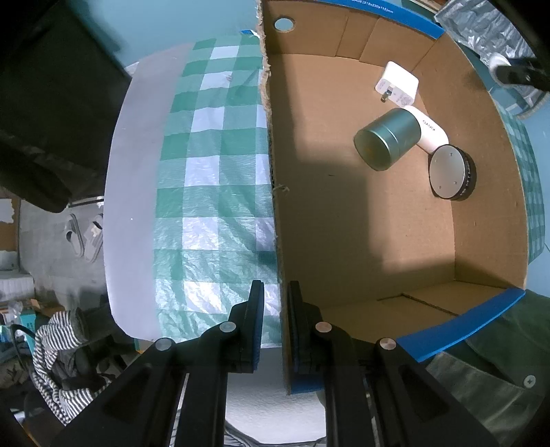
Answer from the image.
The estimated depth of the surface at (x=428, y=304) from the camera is 13.8cm.
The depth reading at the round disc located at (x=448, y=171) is 15.6cm.
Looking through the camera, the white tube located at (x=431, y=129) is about 16.5cm away.
